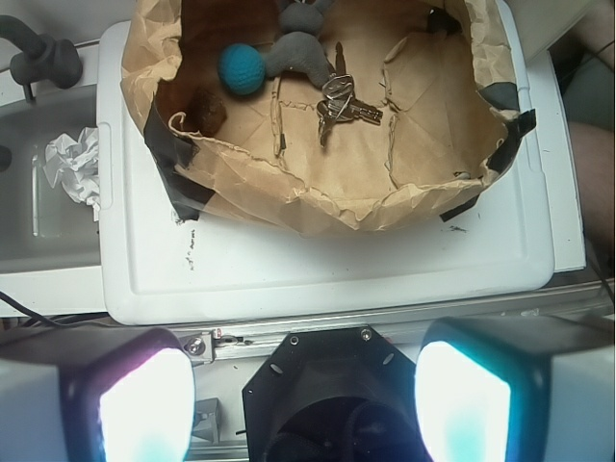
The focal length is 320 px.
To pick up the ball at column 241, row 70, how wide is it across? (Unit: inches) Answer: Maybe 1.5 inches.
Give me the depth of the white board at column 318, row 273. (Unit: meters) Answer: That's 0.279 meters.
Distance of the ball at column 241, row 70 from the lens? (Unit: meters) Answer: 0.255 meters, roughly.
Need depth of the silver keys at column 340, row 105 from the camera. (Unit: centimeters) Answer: 28.4 centimeters from the camera.
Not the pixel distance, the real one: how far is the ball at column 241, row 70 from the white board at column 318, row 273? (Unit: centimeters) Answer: ~18.2 centimeters
